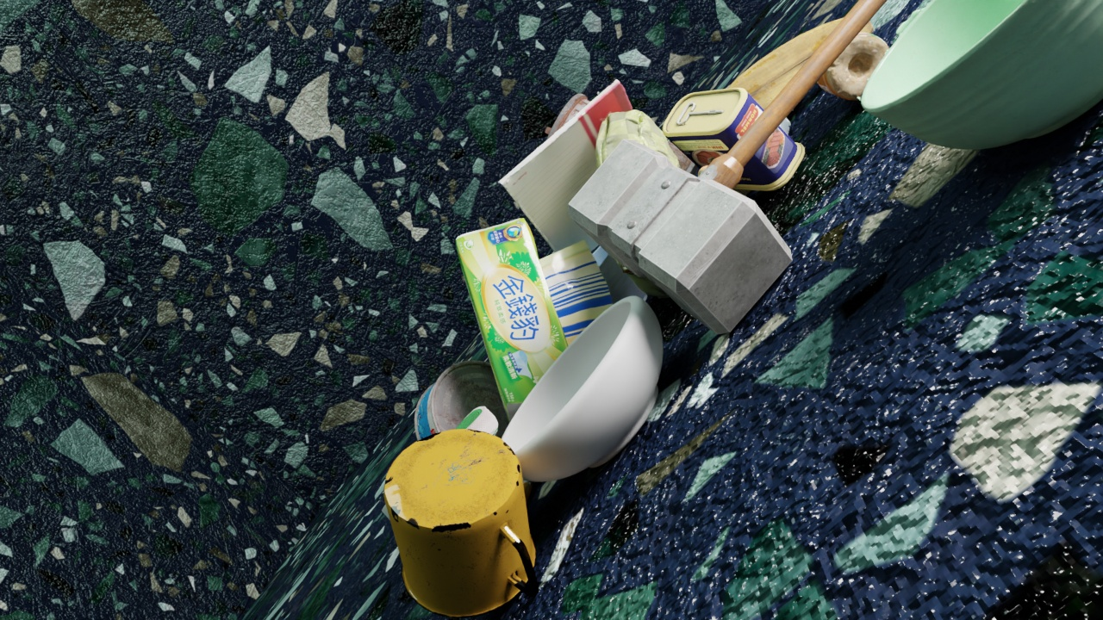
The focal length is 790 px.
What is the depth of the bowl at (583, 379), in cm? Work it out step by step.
Edges: (659, 324), (522, 475)
Actual span ≈ 16.5 cm
Span in pixels = √((659 - 522)² + (475 - 324)²) = 204 px
Depth = focal length · actual span / span in pixels = 790 · 16.5 / 204 = 63.9 cm
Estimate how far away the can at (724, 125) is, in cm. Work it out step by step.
Edges: (685, 95), (784, 184)
Actual span ≈ 13.3 cm
Span in pixels = √((784 - 685)² + (184 - 95)²) = 133 px
Depth = focal length · actual span / span in pixels = 790 · 13.3 / 133 = 79.0 cm
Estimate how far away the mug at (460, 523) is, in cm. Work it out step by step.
Edges: (460, 429), (460, 617)
Actual span ≈ 13.4 cm
Span in pixels = 617 - 429 = 188 px
Depth = focal length · actual span / span in pixels = 790 · 13.4 / 188 = 56.3 cm
